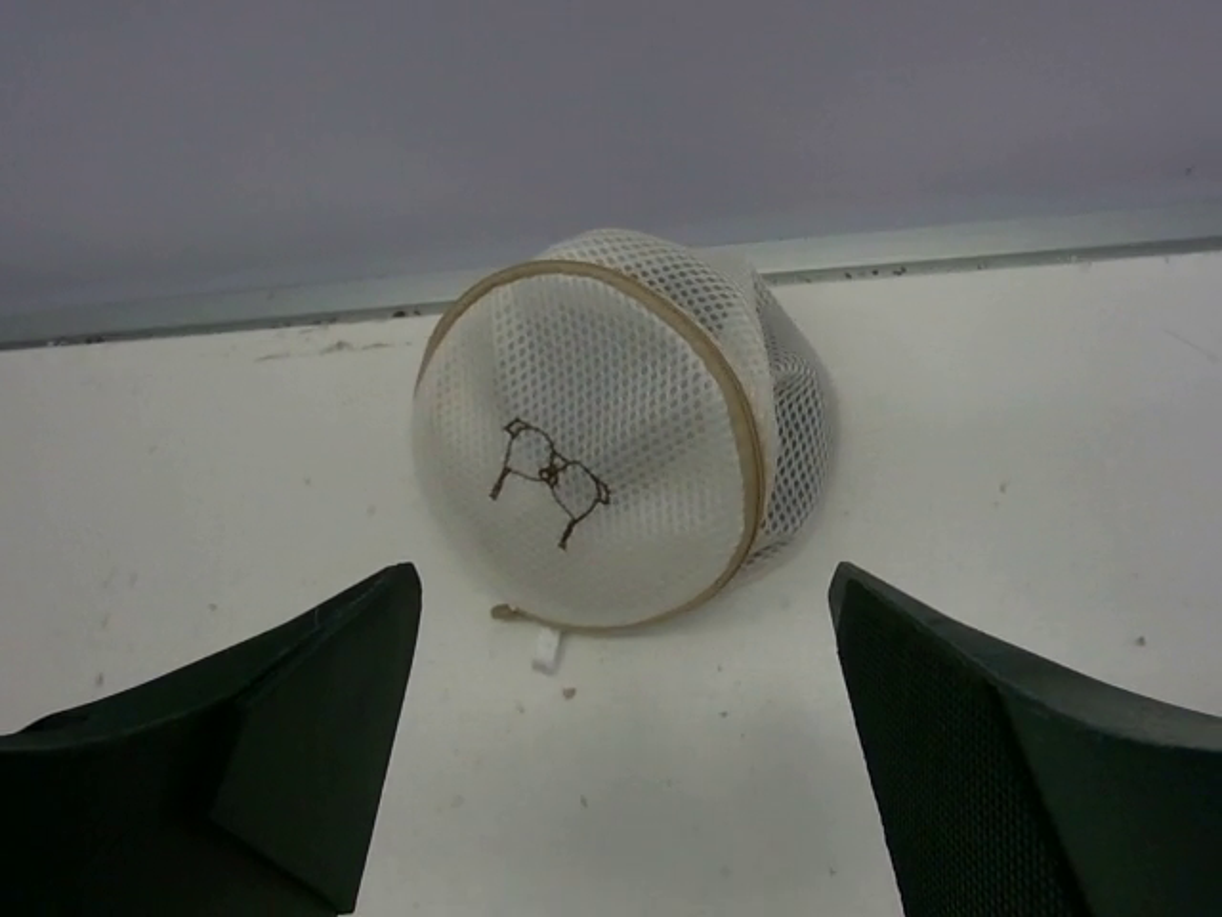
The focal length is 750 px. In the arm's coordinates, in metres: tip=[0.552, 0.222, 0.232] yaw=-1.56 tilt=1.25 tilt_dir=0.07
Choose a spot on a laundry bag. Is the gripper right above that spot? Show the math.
Laundry bag: at (592, 449)
Spot straight below the gripper: (709, 674)
Error right in the image ≈ -0.036 m
Error up in the image ≈ 0.078 m
Image right, in the arm's axes = (cos(yaw), sin(yaw)) = (cos(-1.56), sin(-1.56)) = (0.011, -1.000)
Image up, in the arm's axes = (-sin(yaw), cos(yaw)) = (1.000, 0.011)
Move = error right × image right + error up × image up = -0.036 × (0.011, -1.000) + 0.078 × (1.000, 0.011) = (0.078, 0.037) m
New position = tip + move = (0.552, 0.222) + (0.078, 0.037) = (0.630, 0.259) m
Length of the move = √(0.078² + 0.037²) = 0.086 m
Lined up (within 0.02 m)? 0.086 ≥ 0.02, so no
